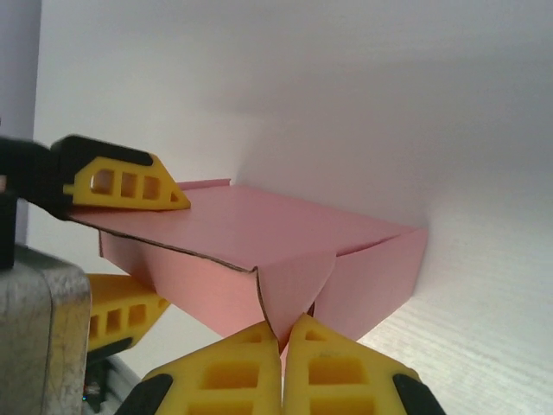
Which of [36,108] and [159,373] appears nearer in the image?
[159,373]

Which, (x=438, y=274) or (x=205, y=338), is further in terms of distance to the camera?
(x=205, y=338)

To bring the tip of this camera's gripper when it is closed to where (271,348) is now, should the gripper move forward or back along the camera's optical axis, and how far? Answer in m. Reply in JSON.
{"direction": "back", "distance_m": 0.020}

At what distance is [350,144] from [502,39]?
8.7 cm

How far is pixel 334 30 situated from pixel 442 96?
8.2cm

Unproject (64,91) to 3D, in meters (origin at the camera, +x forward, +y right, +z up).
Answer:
(0.481, -0.308, 0.167)

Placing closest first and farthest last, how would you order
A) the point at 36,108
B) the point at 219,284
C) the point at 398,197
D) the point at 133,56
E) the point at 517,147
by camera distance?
the point at 219,284
the point at 517,147
the point at 398,197
the point at 133,56
the point at 36,108

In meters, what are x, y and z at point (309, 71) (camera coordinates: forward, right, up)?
(0.221, 0.021, 0.089)

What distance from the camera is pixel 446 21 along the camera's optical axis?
0.555 ft

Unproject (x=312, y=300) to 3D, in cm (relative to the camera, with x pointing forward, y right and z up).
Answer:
(9.3, 0.9, -2.6)

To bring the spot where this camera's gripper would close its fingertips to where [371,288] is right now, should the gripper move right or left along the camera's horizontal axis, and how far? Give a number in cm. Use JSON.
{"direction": "right", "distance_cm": 3.4}

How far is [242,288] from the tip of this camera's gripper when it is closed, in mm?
17

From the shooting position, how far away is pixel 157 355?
34.2 centimetres

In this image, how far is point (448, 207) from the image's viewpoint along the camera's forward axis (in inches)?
6.71

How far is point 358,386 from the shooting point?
6.1 centimetres

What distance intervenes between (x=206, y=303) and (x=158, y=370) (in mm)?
46

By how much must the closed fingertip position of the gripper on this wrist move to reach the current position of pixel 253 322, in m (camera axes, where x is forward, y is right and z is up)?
(0.002, -0.008, 0.003)

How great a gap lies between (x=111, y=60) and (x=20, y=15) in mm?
340

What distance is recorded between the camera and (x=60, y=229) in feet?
1.640

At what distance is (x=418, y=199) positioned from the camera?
0.588ft

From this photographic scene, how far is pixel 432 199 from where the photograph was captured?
0.574 feet

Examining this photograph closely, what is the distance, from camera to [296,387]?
60mm

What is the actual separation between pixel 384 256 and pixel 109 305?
0.394ft

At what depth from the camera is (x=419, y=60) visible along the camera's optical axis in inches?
7.00

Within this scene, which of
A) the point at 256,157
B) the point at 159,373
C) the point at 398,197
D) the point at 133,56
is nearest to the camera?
the point at 159,373

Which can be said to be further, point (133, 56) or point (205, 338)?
point (133, 56)
